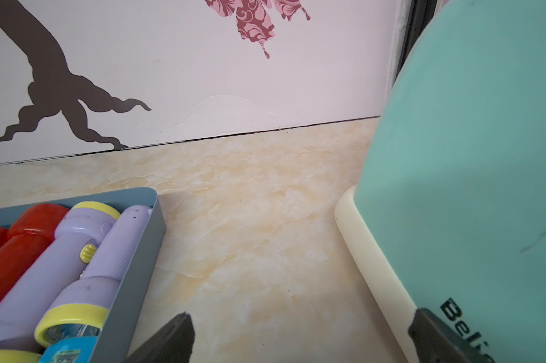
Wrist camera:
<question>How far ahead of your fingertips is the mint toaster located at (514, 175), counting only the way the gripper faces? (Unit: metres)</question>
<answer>0.021 m.</answer>
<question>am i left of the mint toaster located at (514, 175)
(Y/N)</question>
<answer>Y.</answer>
